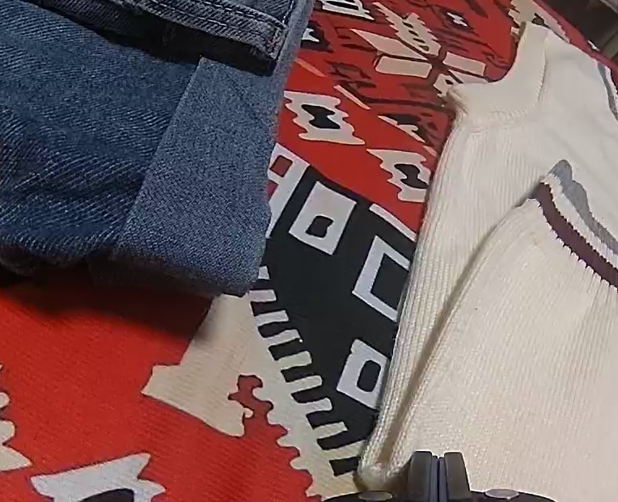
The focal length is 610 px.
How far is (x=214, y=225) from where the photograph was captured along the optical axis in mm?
143

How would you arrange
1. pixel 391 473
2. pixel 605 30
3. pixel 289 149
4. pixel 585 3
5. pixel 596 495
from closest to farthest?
pixel 391 473, pixel 596 495, pixel 289 149, pixel 605 30, pixel 585 3

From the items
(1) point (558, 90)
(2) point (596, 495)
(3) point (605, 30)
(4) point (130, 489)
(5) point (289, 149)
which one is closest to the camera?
(4) point (130, 489)

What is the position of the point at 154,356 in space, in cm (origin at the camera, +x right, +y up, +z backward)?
(-4.1, -2.7, -15.4)

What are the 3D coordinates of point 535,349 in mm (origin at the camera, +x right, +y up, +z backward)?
(81, -35, -204)

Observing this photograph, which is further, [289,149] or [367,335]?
[289,149]

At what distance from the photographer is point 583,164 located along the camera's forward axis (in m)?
0.319

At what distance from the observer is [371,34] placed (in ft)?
0.986

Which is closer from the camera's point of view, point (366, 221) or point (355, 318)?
point (355, 318)

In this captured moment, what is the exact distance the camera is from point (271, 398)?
0.162 meters

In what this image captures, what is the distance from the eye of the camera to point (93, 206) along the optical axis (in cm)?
14.1

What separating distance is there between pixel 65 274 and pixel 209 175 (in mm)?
47

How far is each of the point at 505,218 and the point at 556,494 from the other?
11.1 centimetres

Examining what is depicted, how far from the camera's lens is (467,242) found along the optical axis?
22.2 cm

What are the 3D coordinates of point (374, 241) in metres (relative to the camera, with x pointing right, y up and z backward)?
(0.023, 0.003, -0.214)

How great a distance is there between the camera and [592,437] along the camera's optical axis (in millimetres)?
194

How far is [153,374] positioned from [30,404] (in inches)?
1.34

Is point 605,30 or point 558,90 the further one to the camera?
point 605,30

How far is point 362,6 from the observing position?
0.312m

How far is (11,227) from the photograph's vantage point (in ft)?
0.426

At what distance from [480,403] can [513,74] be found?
23.1 cm

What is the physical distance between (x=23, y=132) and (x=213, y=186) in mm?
53

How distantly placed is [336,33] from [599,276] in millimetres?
171
